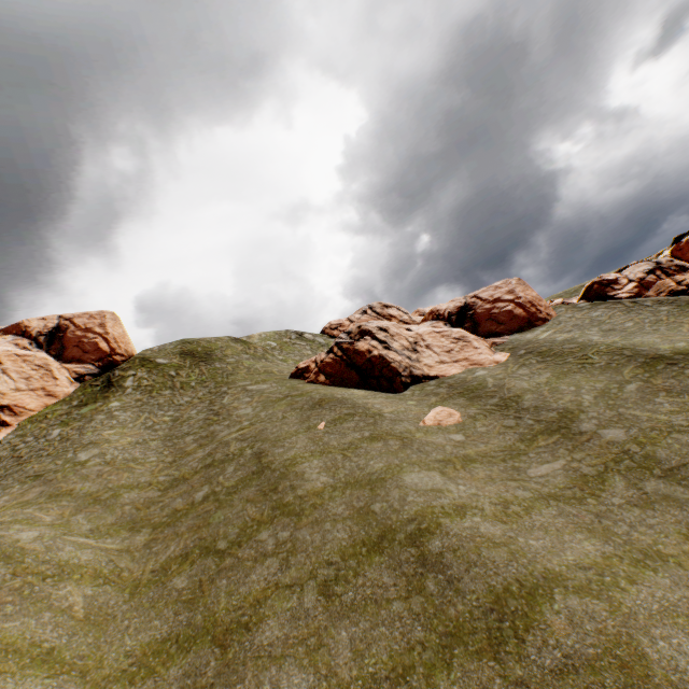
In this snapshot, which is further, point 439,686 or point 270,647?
point 270,647

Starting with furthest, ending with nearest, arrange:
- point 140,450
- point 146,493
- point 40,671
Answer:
point 140,450 > point 146,493 > point 40,671

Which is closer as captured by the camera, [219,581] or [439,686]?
[439,686]

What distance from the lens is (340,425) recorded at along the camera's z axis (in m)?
20.4

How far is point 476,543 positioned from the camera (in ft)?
34.3

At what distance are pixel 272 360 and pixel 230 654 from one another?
3410 centimetres

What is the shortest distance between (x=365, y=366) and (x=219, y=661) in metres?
21.4

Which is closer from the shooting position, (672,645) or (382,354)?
(672,645)

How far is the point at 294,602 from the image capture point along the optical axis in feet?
33.4

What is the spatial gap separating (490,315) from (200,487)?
92.4ft

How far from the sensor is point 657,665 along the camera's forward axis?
6996 mm

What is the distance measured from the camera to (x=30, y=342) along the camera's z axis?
3800 cm

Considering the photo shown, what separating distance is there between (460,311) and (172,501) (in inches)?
1154

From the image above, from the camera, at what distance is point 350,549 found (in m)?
11.4

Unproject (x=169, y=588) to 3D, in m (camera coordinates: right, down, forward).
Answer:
(-6.03, 8.40, 11.87)

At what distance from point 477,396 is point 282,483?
43.0ft

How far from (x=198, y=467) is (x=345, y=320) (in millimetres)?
38995

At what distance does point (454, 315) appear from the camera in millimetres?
34531

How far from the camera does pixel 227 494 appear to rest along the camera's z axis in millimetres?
16141

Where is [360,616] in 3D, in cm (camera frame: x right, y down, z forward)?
(43, 740, 938)

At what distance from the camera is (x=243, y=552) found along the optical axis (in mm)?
12492

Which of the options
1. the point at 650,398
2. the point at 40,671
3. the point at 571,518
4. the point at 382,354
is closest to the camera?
the point at 40,671

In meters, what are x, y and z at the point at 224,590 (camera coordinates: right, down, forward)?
(-3.90, 7.98, 11.18)
